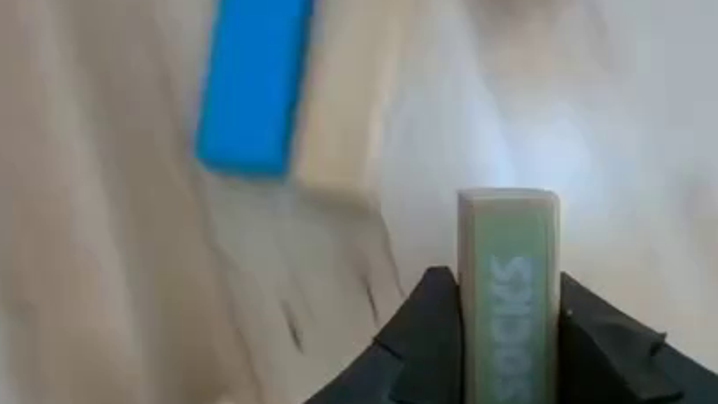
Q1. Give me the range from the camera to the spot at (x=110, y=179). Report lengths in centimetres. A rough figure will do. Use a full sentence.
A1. In this image, the depth of the spot at (x=110, y=179) is roughly 21 centimetres.

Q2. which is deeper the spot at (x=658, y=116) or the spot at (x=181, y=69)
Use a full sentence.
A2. Of the spot at (x=658, y=116) and the spot at (x=181, y=69), the one with the larger depth is the spot at (x=181, y=69).

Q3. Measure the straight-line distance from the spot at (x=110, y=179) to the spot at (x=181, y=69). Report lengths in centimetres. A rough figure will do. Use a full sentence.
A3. A straight line from the spot at (x=110, y=179) to the spot at (x=181, y=69) would be 4 centimetres long.

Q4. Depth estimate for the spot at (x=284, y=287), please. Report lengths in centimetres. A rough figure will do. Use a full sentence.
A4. The estimated depth of the spot at (x=284, y=287) from the camera is 20 centimetres.

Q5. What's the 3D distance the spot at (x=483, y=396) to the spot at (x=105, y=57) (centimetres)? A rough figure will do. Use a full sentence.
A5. A string stretched from the spot at (x=483, y=396) to the spot at (x=105, y=57) would measure 19 centimetres.

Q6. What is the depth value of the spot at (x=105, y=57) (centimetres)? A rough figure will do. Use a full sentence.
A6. The spot at (x=105, y=57) has a depth from the camera of 21 centimetres.

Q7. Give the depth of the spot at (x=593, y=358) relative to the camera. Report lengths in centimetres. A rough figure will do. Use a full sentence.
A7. The photo places the spot at (x=593, y=358) at a depth of 7 centimetres.

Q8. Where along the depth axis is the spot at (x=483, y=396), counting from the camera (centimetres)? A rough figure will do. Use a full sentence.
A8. The spot at (x=483, y=396) has a depth from the camera of 8 centimetres.

